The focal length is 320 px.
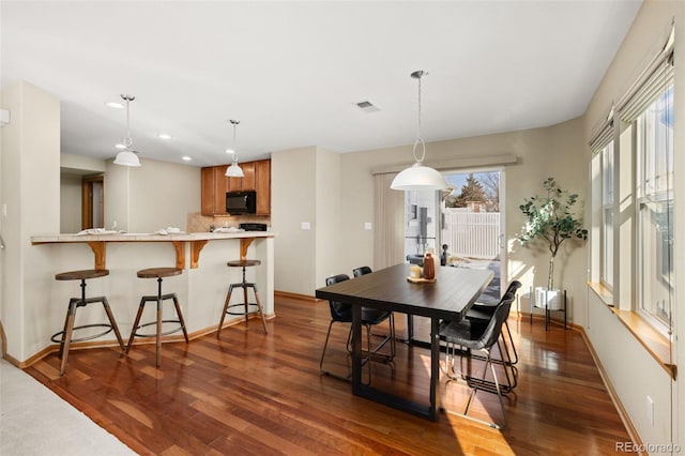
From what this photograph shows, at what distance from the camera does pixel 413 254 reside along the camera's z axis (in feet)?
17.0

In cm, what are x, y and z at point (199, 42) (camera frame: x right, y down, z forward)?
(-99, -128, 220)

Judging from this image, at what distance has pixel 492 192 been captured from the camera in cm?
450

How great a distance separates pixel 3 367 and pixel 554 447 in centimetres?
419

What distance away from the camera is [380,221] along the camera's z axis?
5.24 m

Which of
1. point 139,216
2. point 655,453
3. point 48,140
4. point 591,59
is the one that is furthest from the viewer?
point 139,216

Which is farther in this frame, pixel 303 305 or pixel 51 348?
pixel 303 305

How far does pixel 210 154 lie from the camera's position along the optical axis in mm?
5746

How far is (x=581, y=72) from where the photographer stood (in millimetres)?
2621

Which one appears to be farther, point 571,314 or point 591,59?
point 571,314

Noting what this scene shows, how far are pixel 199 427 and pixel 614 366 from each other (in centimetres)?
289

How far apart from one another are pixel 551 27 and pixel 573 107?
182 cm

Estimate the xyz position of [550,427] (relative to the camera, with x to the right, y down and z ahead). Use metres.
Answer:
(1.29, 1.24, 1.96)

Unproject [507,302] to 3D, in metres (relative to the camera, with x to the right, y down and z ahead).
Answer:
(1.08, 0.49, 2.07)

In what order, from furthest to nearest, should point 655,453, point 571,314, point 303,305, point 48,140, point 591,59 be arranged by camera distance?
point 303,305 → point 571,314 → point 48,140 → point 591,59 → point 655,453

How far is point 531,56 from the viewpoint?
2357mm

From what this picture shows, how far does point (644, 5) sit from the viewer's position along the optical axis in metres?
1.79

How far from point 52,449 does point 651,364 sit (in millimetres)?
3295

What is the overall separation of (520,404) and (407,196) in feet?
11.2

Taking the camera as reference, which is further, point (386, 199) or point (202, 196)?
point (202, 196)

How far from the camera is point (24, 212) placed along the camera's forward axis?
2.76 meters

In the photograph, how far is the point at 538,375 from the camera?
2.64m

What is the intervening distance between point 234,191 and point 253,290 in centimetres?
291
